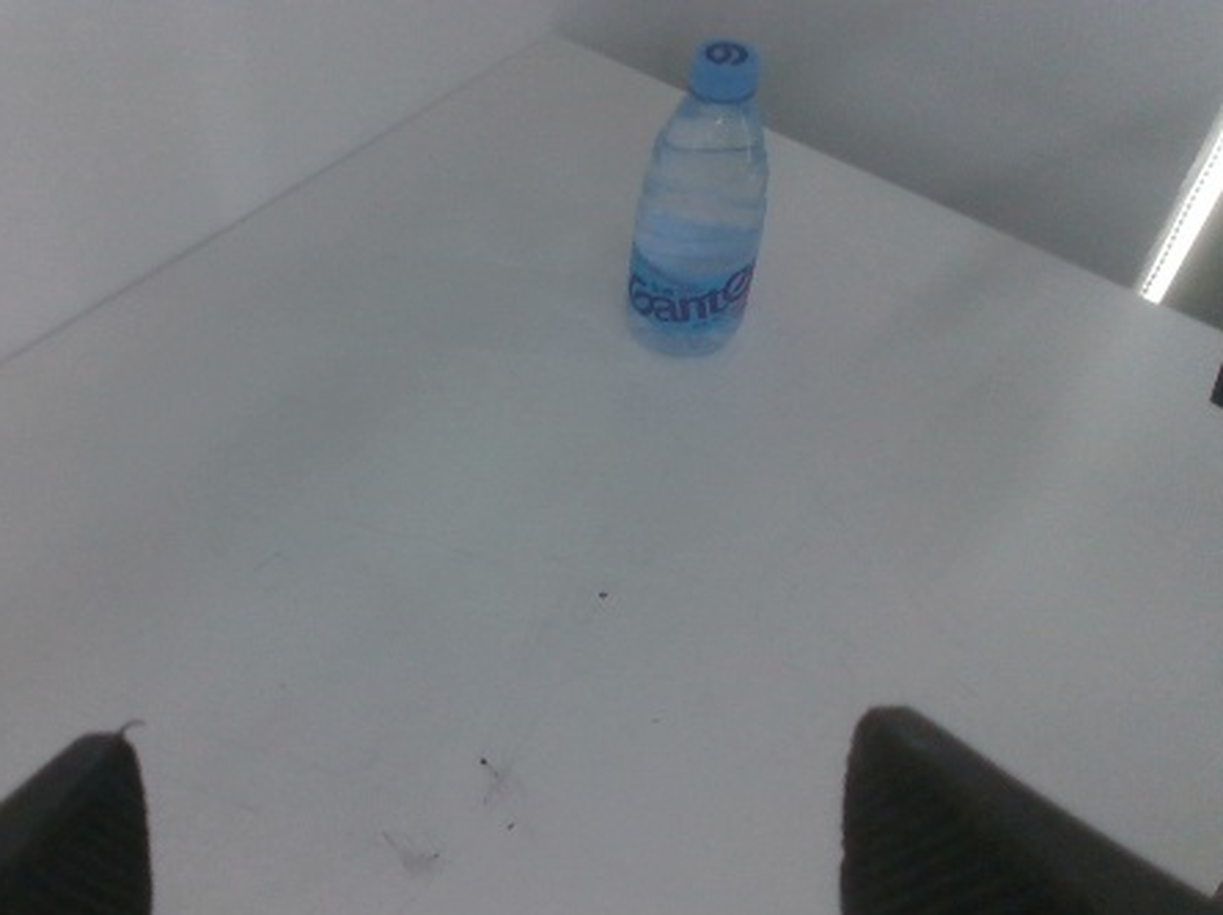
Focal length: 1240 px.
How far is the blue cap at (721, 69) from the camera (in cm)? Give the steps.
True size ≈ 3.1 cm
Edges: (690, 66), (758, 74)
Apparent size = √((758 - 690)² + (74 - 66)²) = 68 px
Distance = focal length × true size / apparent size = 1240 × 3.1 / 68 = 56.5 cm
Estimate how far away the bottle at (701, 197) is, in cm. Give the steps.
True size ≈ 6.2 cm
Edges: (645, 186), (766, 210)
Apparent size = √((766 - 645)² + (210 - 186)²) = 123 px
Distance = focal length × true size / apparent size = 1240 × 6.2 / 123 = 62.5 cm
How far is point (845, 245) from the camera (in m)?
0.736
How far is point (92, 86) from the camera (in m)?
0.629
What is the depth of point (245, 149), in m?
0.732
